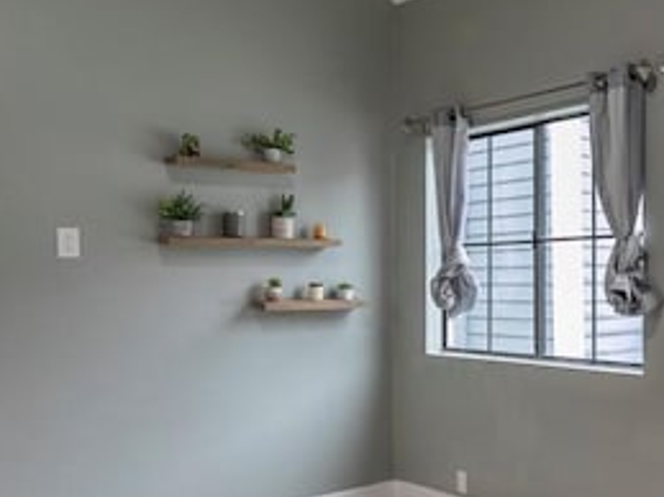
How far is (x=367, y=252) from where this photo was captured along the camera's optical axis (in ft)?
16.0

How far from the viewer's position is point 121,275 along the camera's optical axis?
416 cm

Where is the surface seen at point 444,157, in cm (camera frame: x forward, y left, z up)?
(449, -61, 48)

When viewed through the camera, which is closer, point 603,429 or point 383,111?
point 603,429

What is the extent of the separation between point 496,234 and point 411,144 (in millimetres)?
732

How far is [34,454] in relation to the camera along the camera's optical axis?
3968 mm

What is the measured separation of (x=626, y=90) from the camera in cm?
341

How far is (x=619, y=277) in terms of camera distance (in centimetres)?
340

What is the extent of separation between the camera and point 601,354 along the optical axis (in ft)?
12.5

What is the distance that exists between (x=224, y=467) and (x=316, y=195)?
57.8 inches

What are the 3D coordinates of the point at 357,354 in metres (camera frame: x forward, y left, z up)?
(4.84, -0.16, -0.60)

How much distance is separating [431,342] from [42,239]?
1.97 meters

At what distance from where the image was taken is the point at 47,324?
4.01 m

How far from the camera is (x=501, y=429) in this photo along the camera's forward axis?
417 centimetres

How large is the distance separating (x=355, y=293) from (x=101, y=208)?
1.38 meters

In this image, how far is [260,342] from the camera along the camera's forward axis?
4.51 metres

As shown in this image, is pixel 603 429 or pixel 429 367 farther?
pixel 429 367

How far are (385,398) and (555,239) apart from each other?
1.45 m

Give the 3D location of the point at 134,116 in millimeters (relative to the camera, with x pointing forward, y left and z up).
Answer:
(4214, 862, 602)

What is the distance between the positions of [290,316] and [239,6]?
160 centimetres
